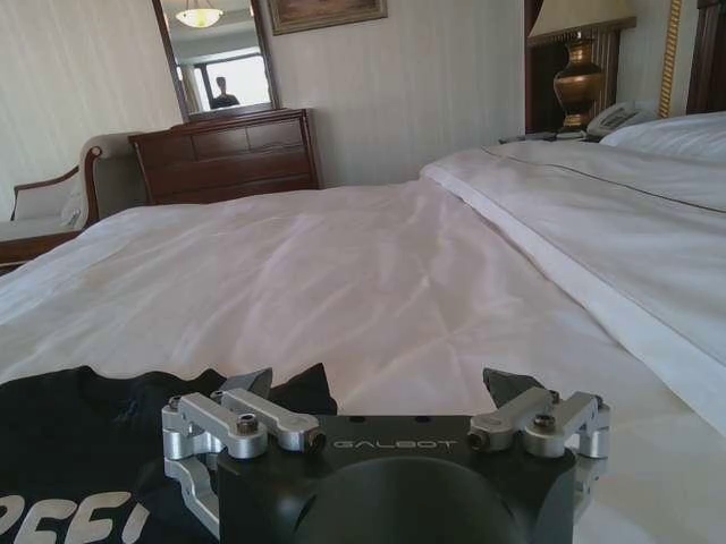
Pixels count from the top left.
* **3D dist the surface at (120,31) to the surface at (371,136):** 1.85 m
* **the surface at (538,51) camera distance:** 2.95 m
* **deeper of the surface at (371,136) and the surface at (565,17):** the surface at (371,136)
